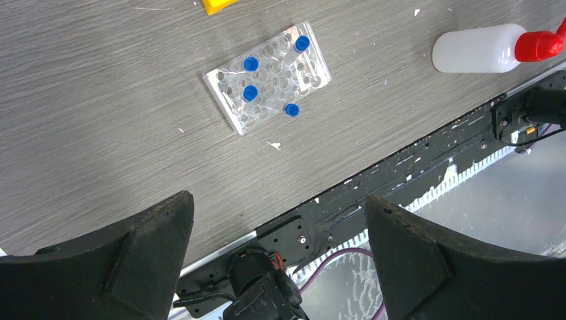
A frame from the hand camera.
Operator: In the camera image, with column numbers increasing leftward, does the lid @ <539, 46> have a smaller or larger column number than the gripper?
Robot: smaller
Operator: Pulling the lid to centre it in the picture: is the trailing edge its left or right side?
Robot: right
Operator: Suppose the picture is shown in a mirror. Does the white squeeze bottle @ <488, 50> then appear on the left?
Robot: yes
